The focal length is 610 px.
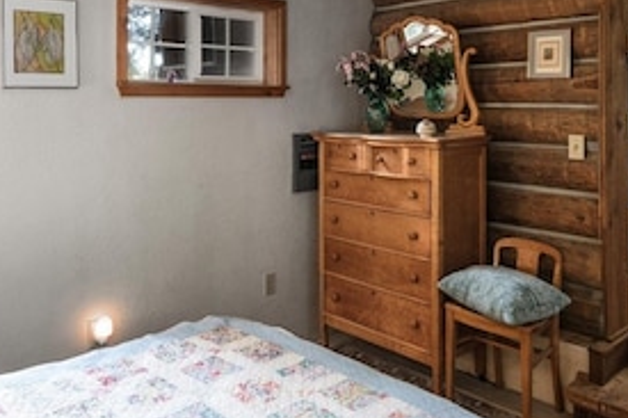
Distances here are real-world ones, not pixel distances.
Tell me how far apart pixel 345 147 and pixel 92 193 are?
53.0 inches

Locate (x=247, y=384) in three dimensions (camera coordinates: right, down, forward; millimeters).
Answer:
(-210, 522, 2012)

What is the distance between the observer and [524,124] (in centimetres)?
320

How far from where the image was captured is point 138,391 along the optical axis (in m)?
1.97

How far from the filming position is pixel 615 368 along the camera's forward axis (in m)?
3.07

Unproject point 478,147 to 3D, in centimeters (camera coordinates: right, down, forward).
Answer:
(86, -34, 324)

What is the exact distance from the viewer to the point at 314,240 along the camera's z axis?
154 inches

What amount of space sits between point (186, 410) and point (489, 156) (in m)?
2.19

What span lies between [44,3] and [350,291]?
85.0 inches

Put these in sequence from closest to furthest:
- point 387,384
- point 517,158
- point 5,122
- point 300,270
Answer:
point 387,384
point 5,122
point 517,158
point 300,270

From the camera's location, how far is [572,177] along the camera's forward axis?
3.05 metres

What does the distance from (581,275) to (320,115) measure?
66.1 inches

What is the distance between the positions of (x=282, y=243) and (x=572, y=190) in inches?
64.0

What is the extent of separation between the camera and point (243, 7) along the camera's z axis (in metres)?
3.35

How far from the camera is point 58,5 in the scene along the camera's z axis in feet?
8.85

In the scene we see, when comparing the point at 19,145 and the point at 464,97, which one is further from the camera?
the point at 464,97

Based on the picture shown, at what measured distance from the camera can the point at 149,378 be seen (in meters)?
2.06

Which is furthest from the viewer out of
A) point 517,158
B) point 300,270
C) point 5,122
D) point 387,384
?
point 300,270

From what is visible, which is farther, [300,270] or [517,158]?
[300,270]

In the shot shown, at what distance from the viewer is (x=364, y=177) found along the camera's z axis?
333 centimetres

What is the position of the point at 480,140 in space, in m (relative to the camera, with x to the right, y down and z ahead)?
(0.87, -0.38, 3.23)

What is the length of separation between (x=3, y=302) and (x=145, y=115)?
1.07 meters
